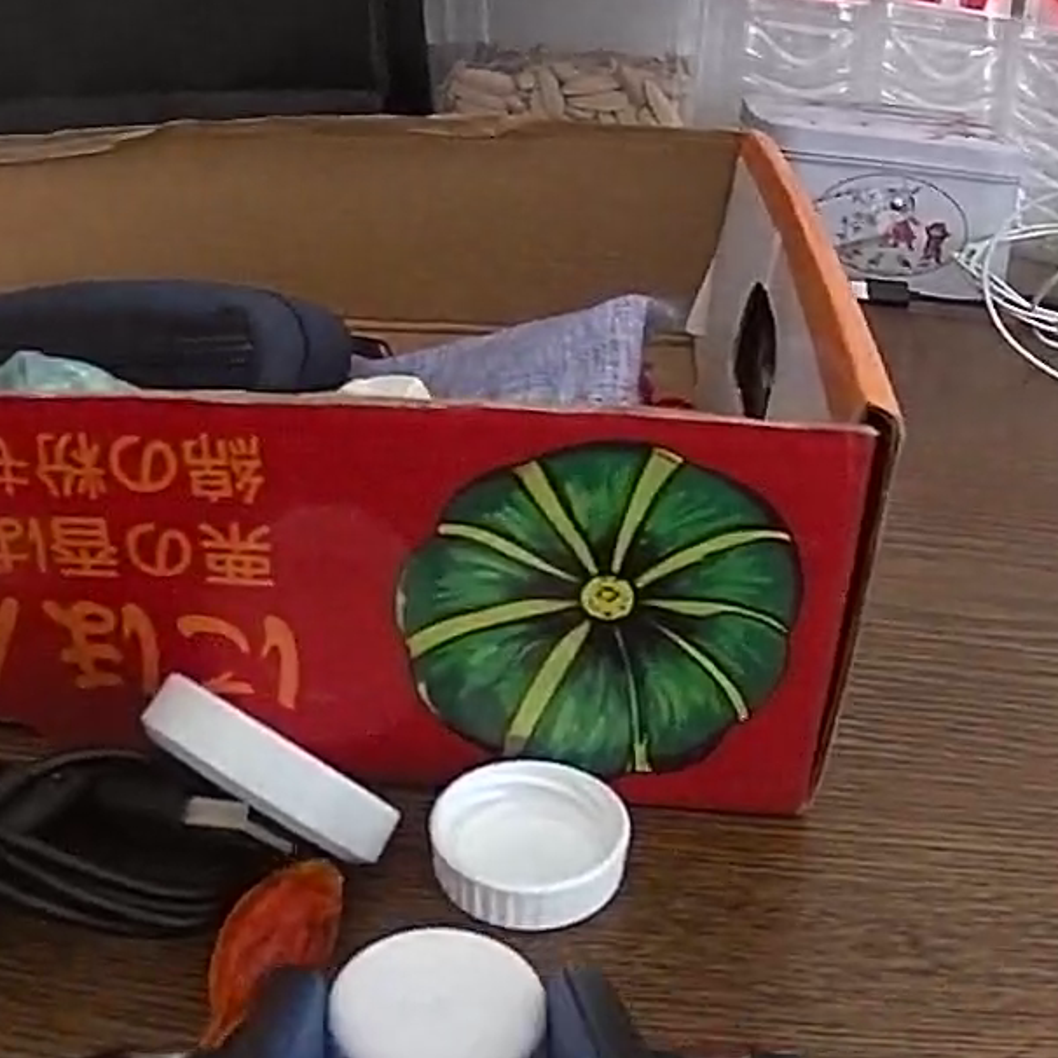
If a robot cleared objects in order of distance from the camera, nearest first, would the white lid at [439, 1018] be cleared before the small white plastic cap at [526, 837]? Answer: yes
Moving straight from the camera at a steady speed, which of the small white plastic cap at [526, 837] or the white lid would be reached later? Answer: the small white plastic cap
